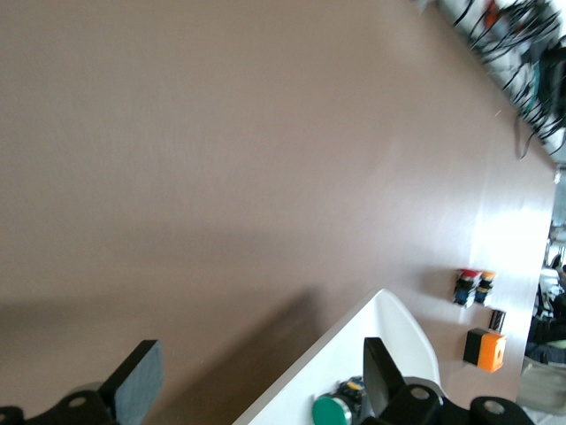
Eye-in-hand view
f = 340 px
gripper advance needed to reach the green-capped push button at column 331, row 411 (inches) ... 6.0
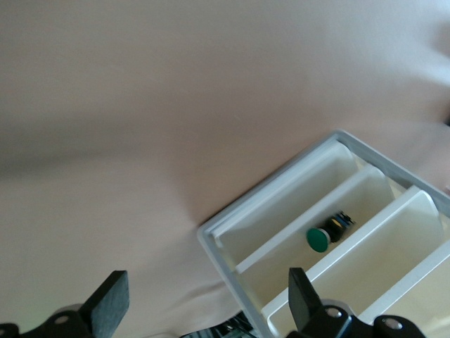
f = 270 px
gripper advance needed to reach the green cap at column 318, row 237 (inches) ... 10.1
